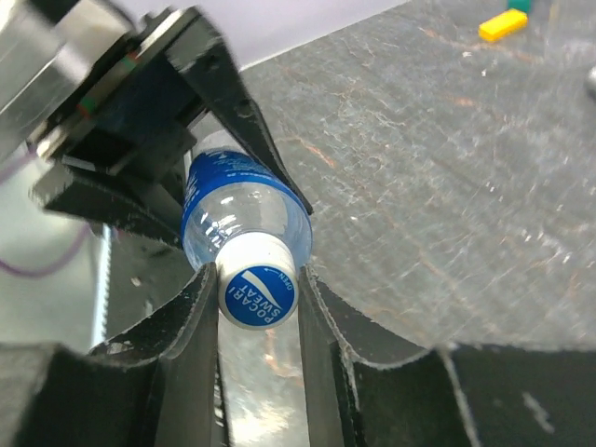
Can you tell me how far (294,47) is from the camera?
0.66 metres

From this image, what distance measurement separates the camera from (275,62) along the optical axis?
637 millimetres

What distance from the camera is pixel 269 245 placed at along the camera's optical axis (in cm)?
14.4

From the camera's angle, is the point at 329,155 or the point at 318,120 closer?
the point at 329,155

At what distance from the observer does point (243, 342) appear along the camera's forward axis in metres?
0.36

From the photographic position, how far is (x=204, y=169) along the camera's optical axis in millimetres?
198

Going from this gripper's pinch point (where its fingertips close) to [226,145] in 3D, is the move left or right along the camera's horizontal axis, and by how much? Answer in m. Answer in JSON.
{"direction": "left", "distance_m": 0.026}

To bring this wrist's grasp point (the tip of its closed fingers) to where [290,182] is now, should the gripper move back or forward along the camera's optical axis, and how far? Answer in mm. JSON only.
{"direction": "forward", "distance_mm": 71}

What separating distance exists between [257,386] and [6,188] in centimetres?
55.5

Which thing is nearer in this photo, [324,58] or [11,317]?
[11,317]

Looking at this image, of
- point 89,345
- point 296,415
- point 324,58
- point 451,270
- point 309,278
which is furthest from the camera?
point 324,58

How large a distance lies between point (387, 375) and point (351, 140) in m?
0.46

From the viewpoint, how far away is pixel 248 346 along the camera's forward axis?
1.167ft

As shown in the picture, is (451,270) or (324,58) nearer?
(451,270)

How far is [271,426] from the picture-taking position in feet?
1.02

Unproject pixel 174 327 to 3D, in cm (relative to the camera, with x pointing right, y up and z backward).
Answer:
(-2.7, -2.2, -8.5)

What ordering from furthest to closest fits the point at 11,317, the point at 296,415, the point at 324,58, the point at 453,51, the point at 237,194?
the point at 324,58 → the point at 453,51 → the point at 11,317 → the point at 296,415 → the point at 237,194

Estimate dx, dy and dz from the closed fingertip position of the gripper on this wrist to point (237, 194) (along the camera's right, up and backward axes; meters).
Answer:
(-0.011, 0.030, -0.021)

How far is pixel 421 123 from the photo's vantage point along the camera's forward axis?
47.4 cm

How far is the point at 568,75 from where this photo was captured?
0.46m

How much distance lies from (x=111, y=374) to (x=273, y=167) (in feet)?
0.56

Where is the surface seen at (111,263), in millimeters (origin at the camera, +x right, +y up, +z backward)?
(-219, -46, -453)

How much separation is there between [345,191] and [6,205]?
51.8cm

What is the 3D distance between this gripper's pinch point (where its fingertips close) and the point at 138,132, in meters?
0.09

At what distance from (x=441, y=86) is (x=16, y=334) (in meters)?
0.57

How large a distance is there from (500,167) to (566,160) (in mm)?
55

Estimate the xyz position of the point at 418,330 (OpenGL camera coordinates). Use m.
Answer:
(0.096, -0.086, -0.331)
